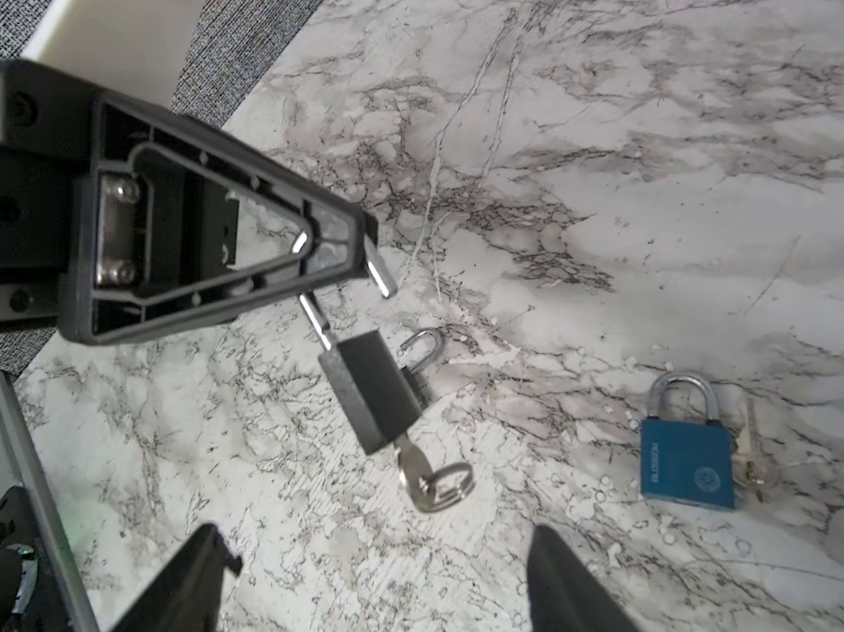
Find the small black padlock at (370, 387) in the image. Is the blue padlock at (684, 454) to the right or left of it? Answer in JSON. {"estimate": "right"}
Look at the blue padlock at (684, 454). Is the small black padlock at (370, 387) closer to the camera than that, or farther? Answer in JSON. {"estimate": "closer"}
